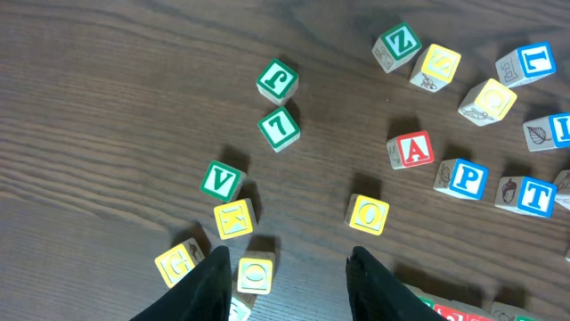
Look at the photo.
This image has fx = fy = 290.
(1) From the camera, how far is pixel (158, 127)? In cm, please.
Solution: around 29.9 cm
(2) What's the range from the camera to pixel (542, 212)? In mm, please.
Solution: around 253 mm
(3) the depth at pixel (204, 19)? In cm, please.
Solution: around 30.8 cm
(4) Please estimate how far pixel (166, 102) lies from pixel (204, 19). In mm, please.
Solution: around 98 mm
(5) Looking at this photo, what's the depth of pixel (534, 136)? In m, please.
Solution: around 0.278 m
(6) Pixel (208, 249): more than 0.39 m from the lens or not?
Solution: no
